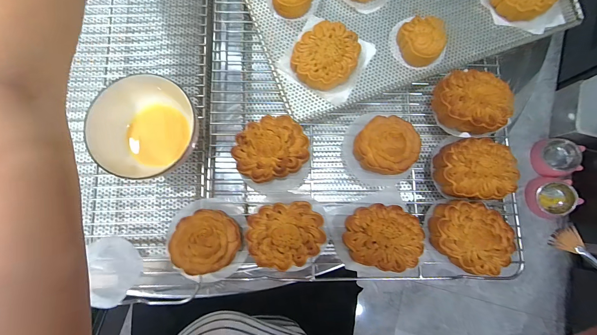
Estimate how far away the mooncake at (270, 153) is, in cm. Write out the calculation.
Endpoints: (230, 151), (310, 151)
Physical size ≈ 9.6 cm
Size in pixels = 310 - 230 = 80 px
Focal length ≈ 280 px
Depth = focal length * physical size / size in pixels = 280 * 9.6 / 80 = 33.6 cm
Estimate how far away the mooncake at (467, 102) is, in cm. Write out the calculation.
Endpoints: (430, 102), (514, 102)
Physical size ≈ 10.4 cm
Size in pixels = 514 - 430 = 84 px
Depth = focal length * physical size / size in pixels = 280 * 10.4 / 84 = 34.7 cm
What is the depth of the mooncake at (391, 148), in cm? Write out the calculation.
Endpoints: (353, 145), (421, 145)
Physical size ≈ 8.3 cm
Size in pixels = 421 - 353 = 68 px
Depth = focal length * physical size / size in pixels = 280 * 8.3 / 68 = 34.2 cm
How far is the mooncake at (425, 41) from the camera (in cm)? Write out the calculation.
Endpoints: (421, 16), (421, 67)
Physical size ≈ 6.8 cm
Size in pixels = 67 - 16 = 51 px
Depth = focal length * physical size / size in pixels = 280 * 6.8 / 51 = 37.3 cm
